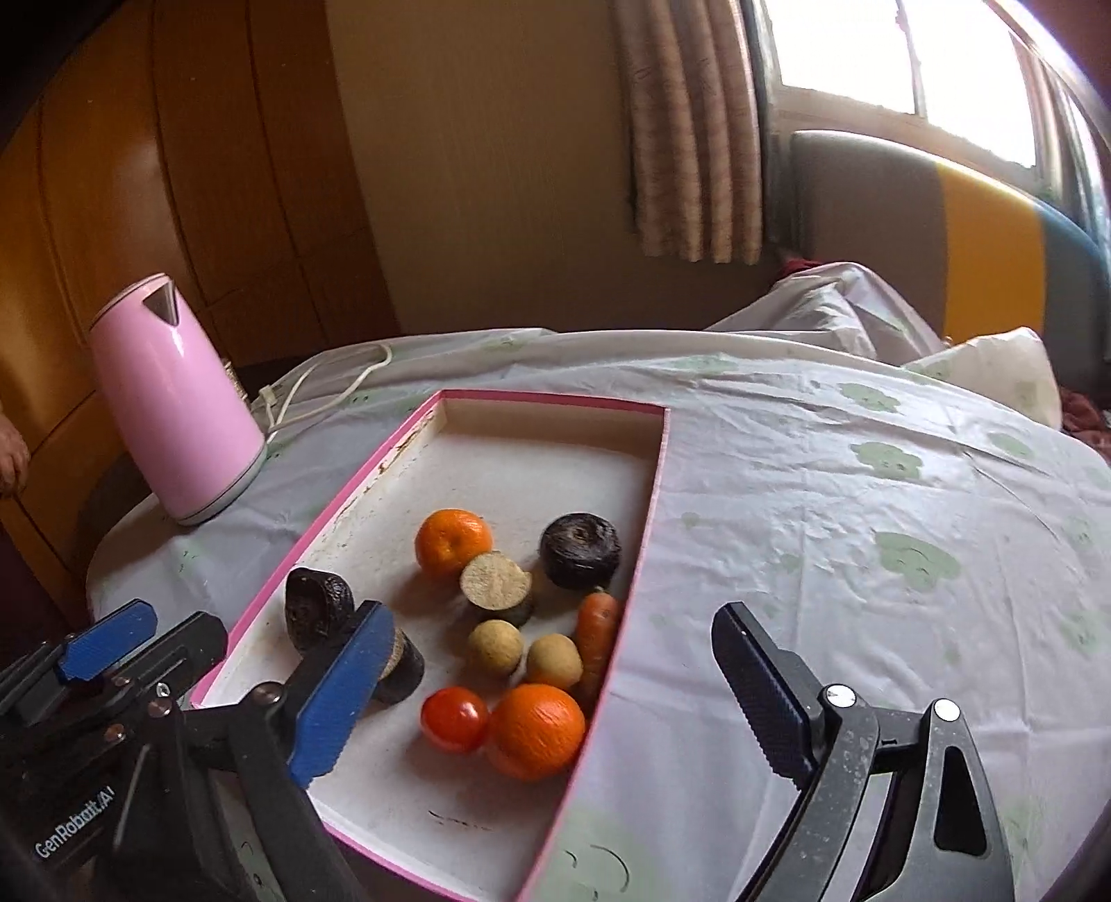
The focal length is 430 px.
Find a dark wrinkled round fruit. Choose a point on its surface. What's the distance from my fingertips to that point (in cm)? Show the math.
Where the fingertips would meet: pixel (554, 602), depth ~ 12.9 cm
Dark wrinkled round fruit: pixel (580, 549), depth ~ 20.6 cm
Forward = object depth - fingertip depth = 20.6 - 12.9 = 7.7 cm
Right of the fingertips ~ 1.3 cm
Down from the fingertips ~ -0.5 cm
Straight-line distance = sqrt(forward**2 + right**2 + down**2) = sqrt(7.7**2 + 1.3**2 + (-0.5)**2) = 7.8 cm
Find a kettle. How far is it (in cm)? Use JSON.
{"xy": [187, 427], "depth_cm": 28.3}
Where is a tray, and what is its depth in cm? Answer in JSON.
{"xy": [519, 458], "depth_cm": 30.5}
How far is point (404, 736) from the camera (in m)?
0.160
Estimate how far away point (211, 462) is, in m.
0.309
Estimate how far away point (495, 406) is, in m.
0.330
